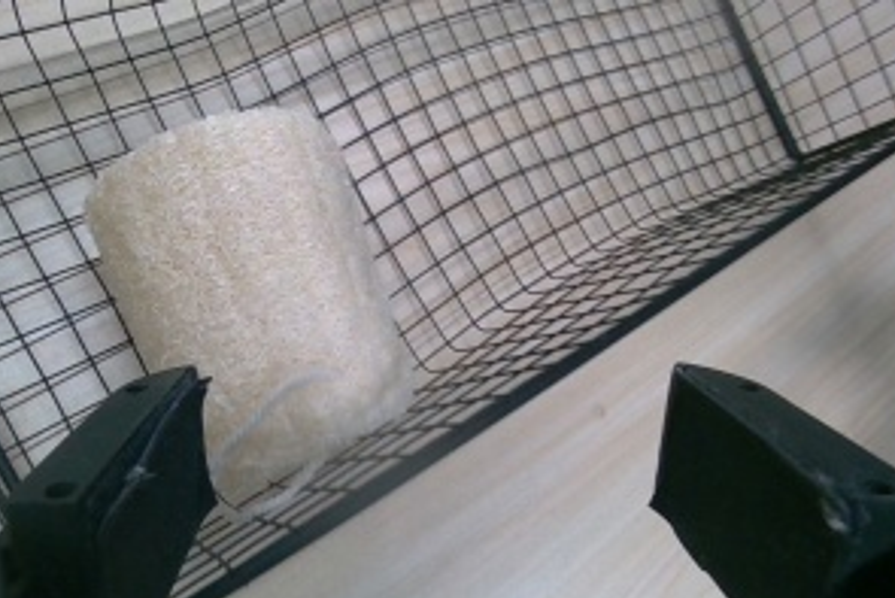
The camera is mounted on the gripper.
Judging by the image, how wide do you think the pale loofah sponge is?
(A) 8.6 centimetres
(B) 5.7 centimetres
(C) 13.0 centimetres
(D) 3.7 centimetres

(B) 5.7 centimetres

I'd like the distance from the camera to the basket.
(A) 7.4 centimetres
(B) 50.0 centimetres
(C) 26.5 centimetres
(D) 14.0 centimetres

(C) 26.5 centimetres

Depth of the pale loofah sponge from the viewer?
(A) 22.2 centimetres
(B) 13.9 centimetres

(B) 13.9 centimetres

